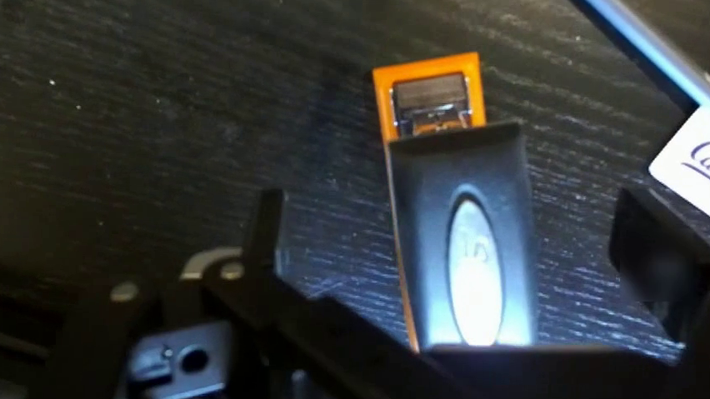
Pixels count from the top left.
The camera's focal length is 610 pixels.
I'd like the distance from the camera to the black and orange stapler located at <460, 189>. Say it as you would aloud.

Fourteen centimetres

